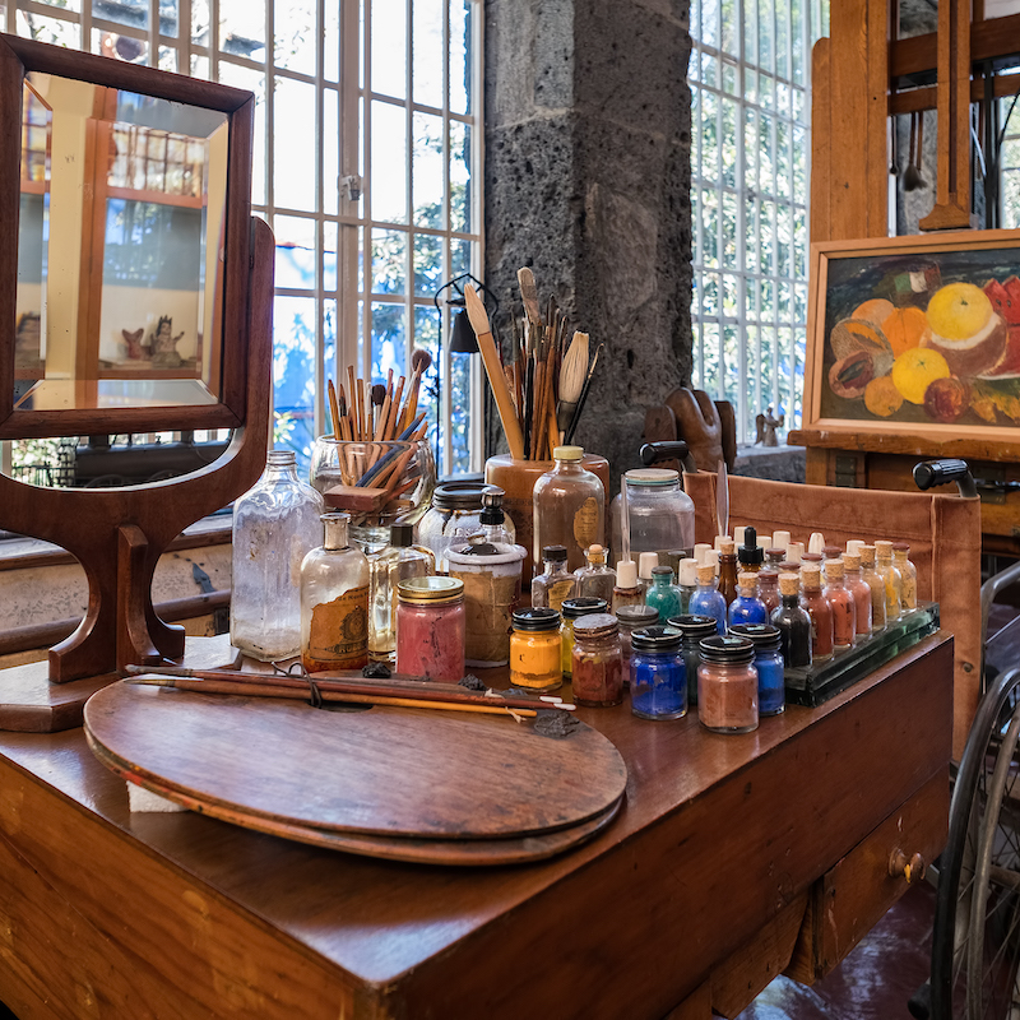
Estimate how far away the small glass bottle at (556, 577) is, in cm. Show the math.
Edge pixels: (561, 544), (542, 607)
Physical span ~ 9.0 cm
Apparent span = sqrt((561 - 542)**2 + (607 - 544)**2) = 66 px
Focal length ~ 960 px
Depth = focal length * physical span / apparent span = 960 * 9.0 / 66 = 130.9 cm
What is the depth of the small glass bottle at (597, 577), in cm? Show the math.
Edge pixels: (591, 544), (609, 611)
Physical span ~ 9.3 cm
Apparent span = sqrt((609 - 591)**2 + (611 - 544)**2) = 69 px
Depth = focal length * physical span / apparent span = 960 * 9.3 / 69 = 129.4 cm
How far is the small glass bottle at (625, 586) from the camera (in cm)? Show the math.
Edge pixels: (620, 560), (615, 614)
Physical span ~ 7.0 cm
Apparent span = sqrt((620 - 615)**2 + (614 - 560)**2) = 54 px
Depth = focal length * physical span / apparent span = 960 * 7.0 / 54 = 124.4 cm
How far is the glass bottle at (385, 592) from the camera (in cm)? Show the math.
Edge pixels: (425, 547), (371, 658)
Physical span ~ 16.3 cm
Apparent span = sqrt((425 - 371)**2 + (658 - 547)**2) = 123 px
Depth = focal length * physical span / apparent span = 960 * 16.3 / 123 = 127.2 cm
